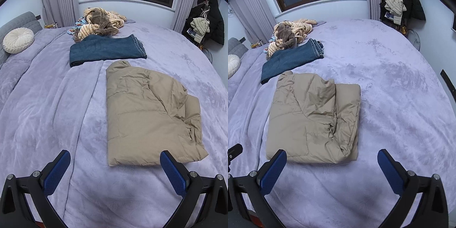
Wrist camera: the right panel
Find which of the spot at (411, 138) and the spot at (330, 203) lies farther from the camera.
Answer: the spot at (411, 138)
Tell me the distance between the spot at (383, 140) and the jacket seen at (313, 119). Give it in centimeters. No need to be exact. Say it as you would aloud.
Answer: twenty-two centimetres
Please compare the spot at (387, 120) and the jacket seen at (313, 119) and say which is nearer to the camera.
Answer: the jacket seen at (313, 119)
Quick one: the spot at (383, 140) or the spot at (356, 65), which is farther out from the camera?
Answer: the spot at (356, 65)
What is the depth value of the spot at (293, 113)? Give it in centimeters. No need to be exact. Say it as you would aloud.
Answer: twenty-eight centimetres
If I'm looking through this camera, how far away is the spot at (250, 90)? Give it in centimeters. No need to be exact. Say it as you would aloud.
Answer: fifty centimetres
how far is the spot at (330, 203) from the spot at (387, 120) in real life
Give it in centimeters. No need to be exact. Say it as you would aloud.
Answer: thirty-three centimetres
